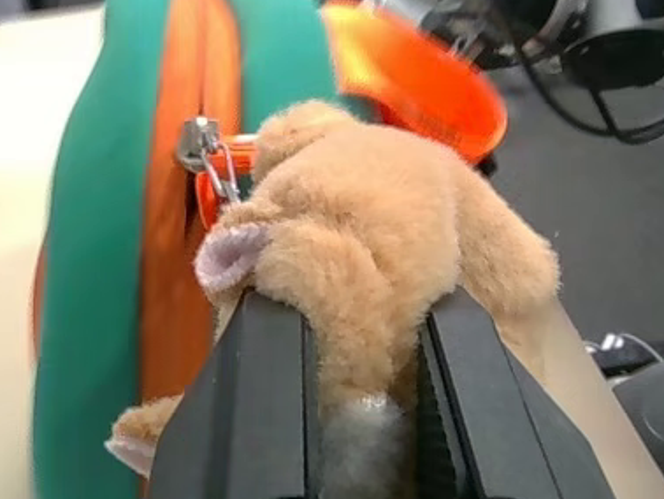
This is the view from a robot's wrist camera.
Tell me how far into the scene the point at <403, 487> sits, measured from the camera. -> approximately 3.0 inches
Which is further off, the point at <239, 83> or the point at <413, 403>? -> the point at <239, 83>
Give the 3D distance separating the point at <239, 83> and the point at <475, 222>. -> approximately 3.8 inches
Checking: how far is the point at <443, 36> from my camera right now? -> approximately 15.4 inches
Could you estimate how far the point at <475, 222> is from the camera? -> approximately 4.0 inches
